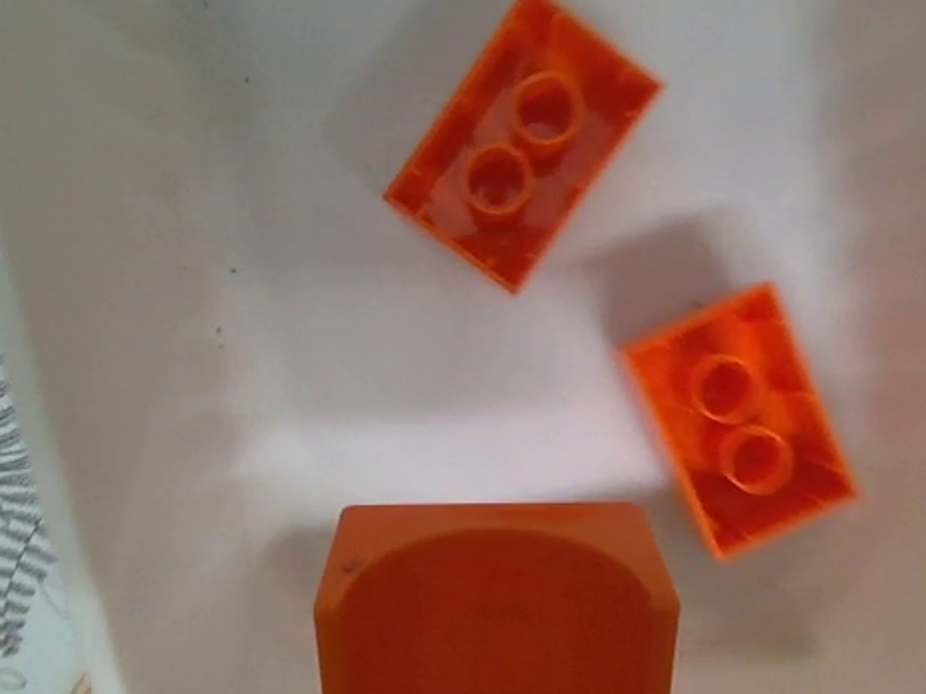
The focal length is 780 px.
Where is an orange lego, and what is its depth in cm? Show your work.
Pixel: (549, 98)
Opposite edges: (447, 243), (595, 34)
Span in the image = √((595 - 447)² + (243 - 34)²) = 256 px
Actual span ≈ 4.7 cm
Distance from the camera = focal length × actual span / span in the image = 780 × 4.7 / 256 = 14.3 cm
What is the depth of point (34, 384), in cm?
18.0
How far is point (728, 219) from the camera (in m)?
0.169
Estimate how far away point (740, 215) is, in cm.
16.8
